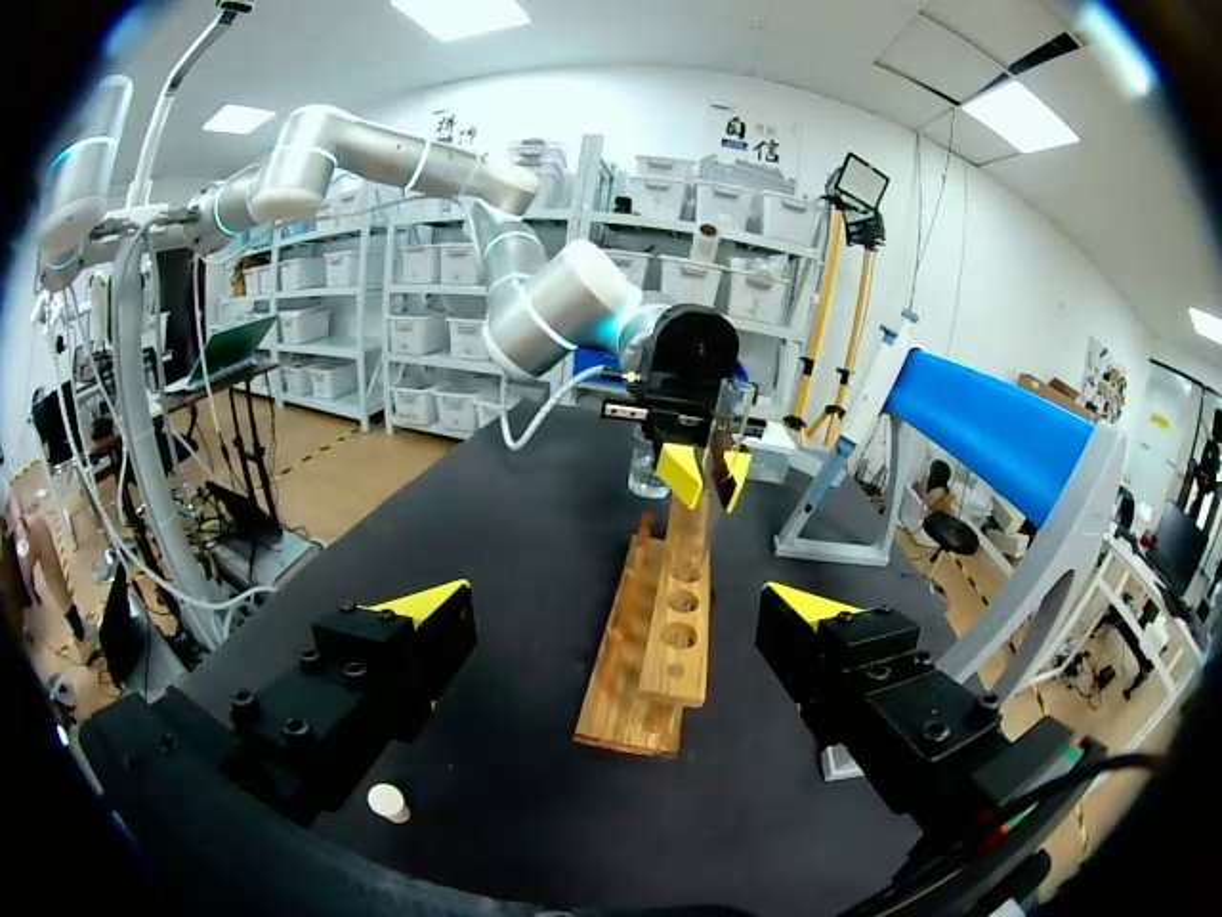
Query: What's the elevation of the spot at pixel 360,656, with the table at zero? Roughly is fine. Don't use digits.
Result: Twenty-one centimetres.
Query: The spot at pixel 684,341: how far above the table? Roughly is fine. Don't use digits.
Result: Twenty-three centimetres.
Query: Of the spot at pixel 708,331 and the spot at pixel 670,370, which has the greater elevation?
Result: The spot at pixel 708,331.
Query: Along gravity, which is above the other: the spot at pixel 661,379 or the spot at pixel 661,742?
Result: The spot at pixel 661,379.
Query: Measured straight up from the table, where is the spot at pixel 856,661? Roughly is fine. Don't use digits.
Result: Twenty-one centimetres.
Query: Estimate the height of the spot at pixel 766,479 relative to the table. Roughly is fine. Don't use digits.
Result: Zero centimetres.
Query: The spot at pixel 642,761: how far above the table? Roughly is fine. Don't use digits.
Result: Zero centimetres.
